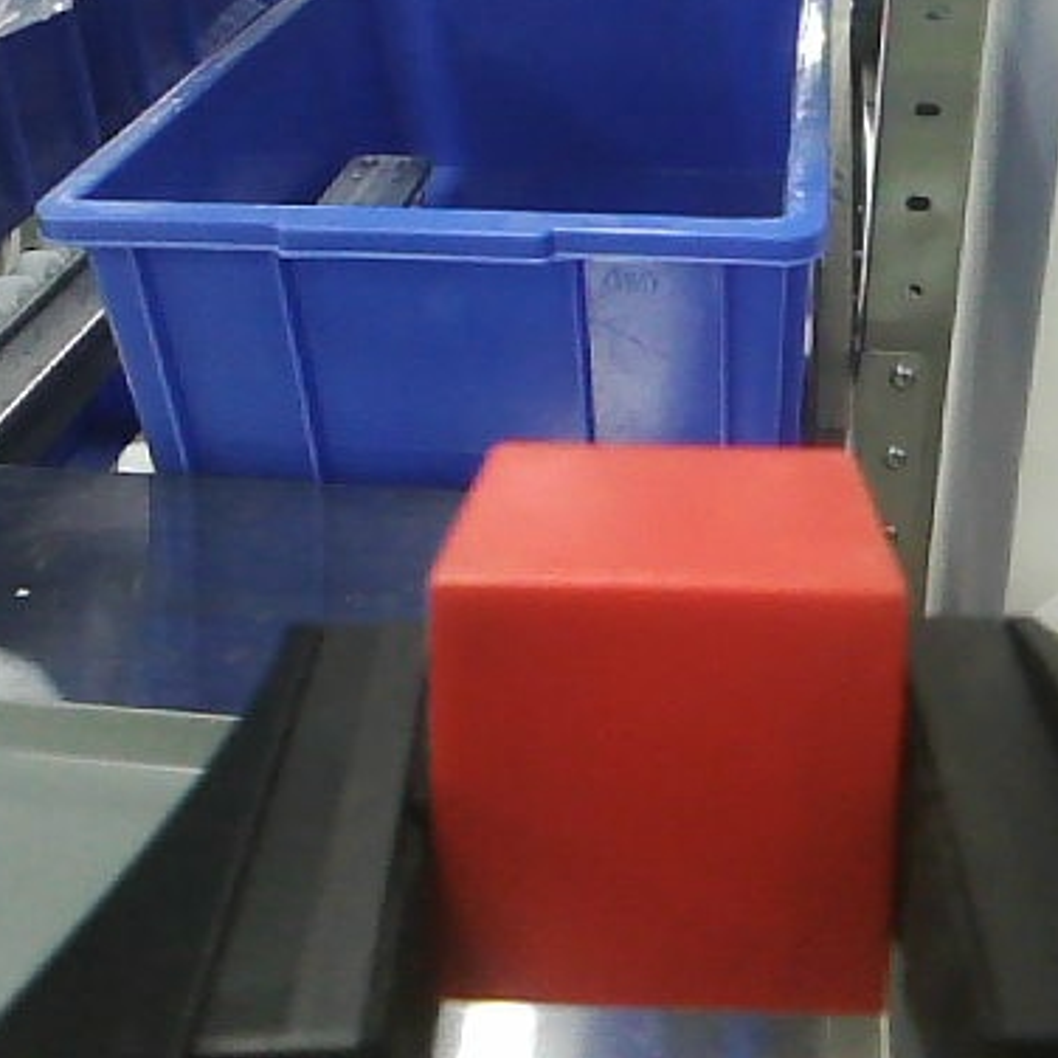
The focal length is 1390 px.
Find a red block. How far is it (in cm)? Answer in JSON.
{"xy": [671, 623], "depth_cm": 8.9}
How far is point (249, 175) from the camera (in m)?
0.799
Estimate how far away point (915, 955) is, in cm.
9.3
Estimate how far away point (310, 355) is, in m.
0.641
